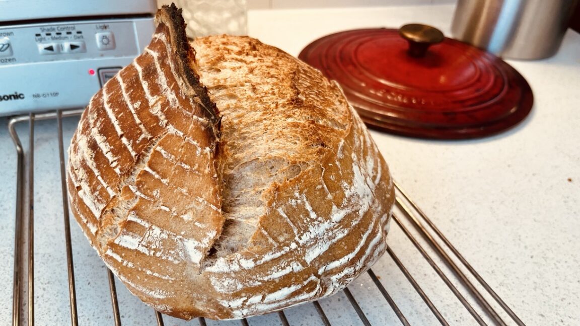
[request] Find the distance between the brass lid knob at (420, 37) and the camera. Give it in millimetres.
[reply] That's 600 mm.
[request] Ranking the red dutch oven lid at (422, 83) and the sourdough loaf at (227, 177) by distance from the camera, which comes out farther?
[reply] The red dutch oven lid, I'd say.
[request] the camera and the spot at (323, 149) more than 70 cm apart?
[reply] no
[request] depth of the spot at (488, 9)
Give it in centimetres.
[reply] It's about 66.1 cm away.
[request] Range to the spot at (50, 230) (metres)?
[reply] Its depth is about 0.432 m.
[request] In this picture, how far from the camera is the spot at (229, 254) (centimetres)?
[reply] 33.1 cm, roughly.
